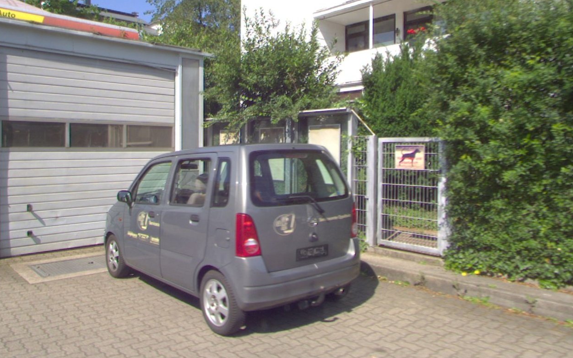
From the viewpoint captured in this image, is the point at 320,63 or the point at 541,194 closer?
the point at 541,194

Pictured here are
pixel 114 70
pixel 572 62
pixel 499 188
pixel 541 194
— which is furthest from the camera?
pixel 114 70

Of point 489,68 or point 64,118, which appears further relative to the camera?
point 64,118

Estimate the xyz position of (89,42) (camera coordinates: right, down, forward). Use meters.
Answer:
(-3.23, -2.15, 7.01)

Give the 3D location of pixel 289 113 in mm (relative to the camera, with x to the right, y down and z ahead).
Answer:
(36, -950, 6797)

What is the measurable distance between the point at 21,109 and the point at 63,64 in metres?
0.96

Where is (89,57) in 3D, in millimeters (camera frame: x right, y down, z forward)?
(-3225, -1914, 7022)

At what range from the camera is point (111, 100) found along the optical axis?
7.36m

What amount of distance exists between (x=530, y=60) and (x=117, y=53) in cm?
599

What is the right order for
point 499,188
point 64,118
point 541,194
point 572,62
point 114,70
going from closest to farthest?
point 572,62 → point 541,194 → point 499,188 → point 64,118 → point 114,70

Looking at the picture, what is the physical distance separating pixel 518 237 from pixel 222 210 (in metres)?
3.22

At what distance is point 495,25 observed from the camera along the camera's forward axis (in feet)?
15.0

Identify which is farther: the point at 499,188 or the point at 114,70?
the point at 114,70

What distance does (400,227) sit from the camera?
8.06 metres

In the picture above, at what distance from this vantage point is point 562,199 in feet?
15.3

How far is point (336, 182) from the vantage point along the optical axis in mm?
4578

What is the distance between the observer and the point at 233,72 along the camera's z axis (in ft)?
24.2

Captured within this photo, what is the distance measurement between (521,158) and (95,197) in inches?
239

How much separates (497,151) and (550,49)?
3.44 ft

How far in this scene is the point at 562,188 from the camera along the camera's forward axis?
4744 millimetres

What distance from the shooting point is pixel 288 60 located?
7086 mm

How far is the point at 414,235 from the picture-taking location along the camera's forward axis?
7250mm

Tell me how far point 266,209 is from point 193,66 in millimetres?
5427
